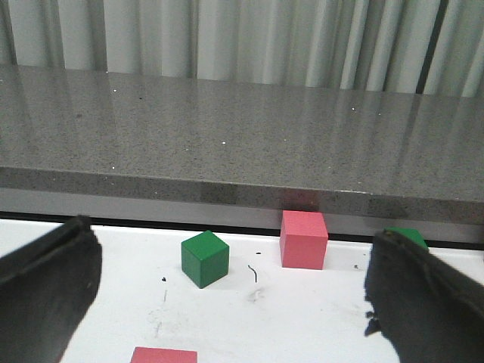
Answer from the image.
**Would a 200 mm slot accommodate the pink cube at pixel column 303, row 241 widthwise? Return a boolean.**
true

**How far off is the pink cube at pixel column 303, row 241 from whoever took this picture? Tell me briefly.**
The pink cube at pixel column 303, row 241 lies at roughly 520 mm from the camera.

